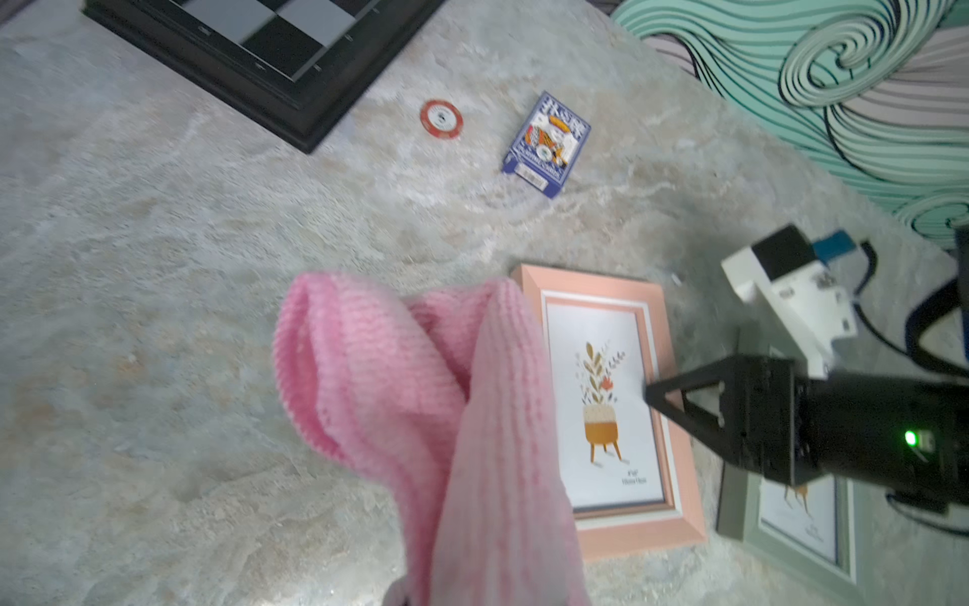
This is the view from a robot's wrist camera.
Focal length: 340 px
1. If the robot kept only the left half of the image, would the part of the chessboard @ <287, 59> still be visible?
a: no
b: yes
b
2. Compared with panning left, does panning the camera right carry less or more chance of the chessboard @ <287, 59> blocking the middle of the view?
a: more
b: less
b
